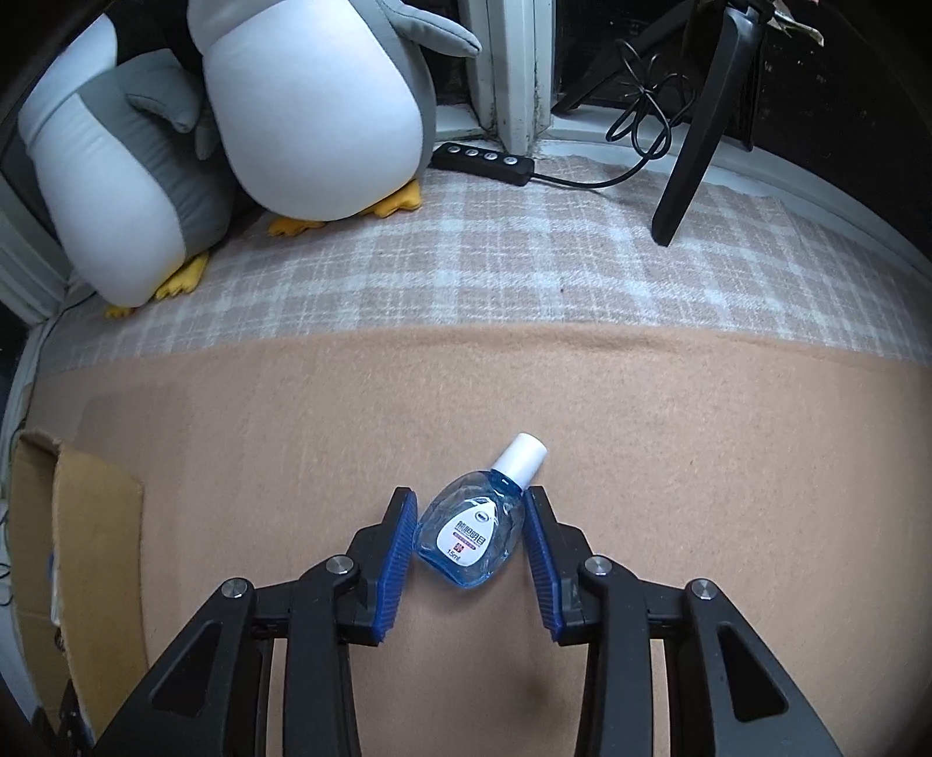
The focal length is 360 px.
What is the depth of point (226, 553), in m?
0.128
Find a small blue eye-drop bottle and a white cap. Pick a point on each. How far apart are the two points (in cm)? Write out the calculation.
Small blue eye-drop bottle: pixel (470, 527), depth ~ 10.7 cm
White cap: pixel (525, 453), depth ~ 12.5 cm
Gap in the image plane ~ 2.8 cm
Depth gap = 12.5 - 10.7 = 1.8 cm
Straight-line distance = sqrt(gap in the image plane**2 + depth gap**2) = sqrt(2.8**2 + 1.8**2) = 3.3 cm
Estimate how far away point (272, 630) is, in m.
0.061
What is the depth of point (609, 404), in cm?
13.7
